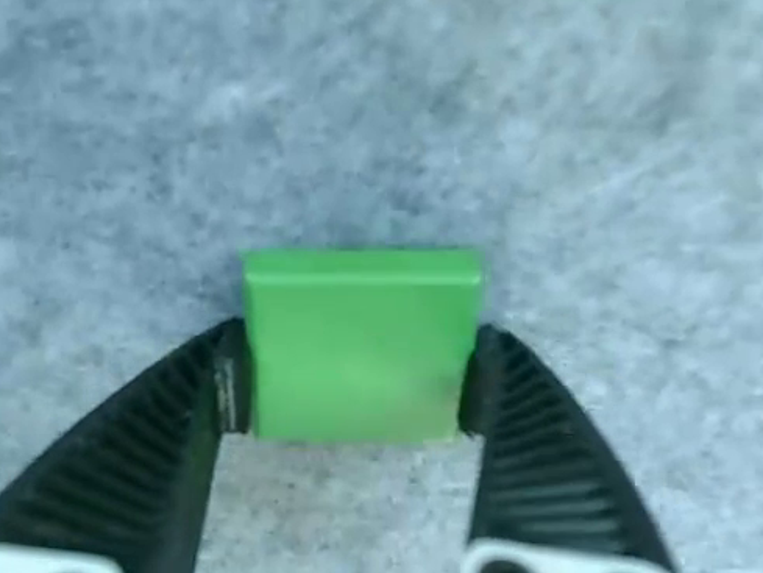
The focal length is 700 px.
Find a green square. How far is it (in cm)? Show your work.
Position in the image: (359, 319)
Endpoints: (250, 345), (473, 345)
Size in the image = 473 - 250 = 223 px
Actual size ≈ 3.4 cm
Distance from the camera = focal length · actual size / size in the image = 700 · 3.4 / 223 = 10.7 cm
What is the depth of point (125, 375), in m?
0.124
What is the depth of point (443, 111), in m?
0.097
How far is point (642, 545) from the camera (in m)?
0.078
